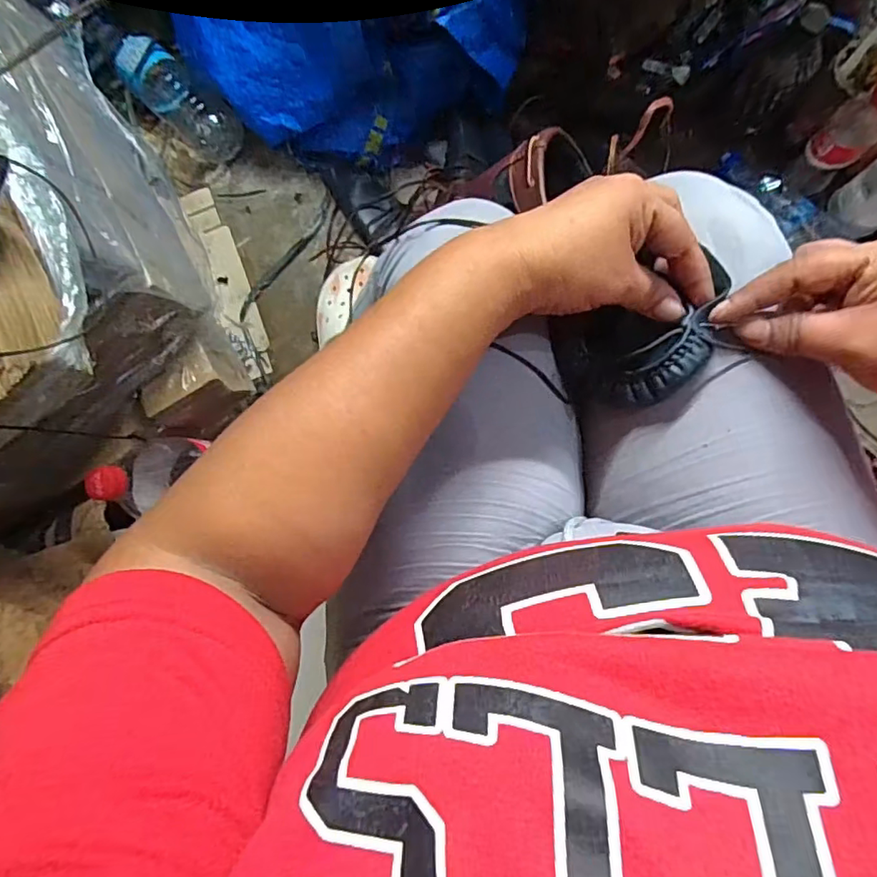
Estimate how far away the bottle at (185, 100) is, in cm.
79.9
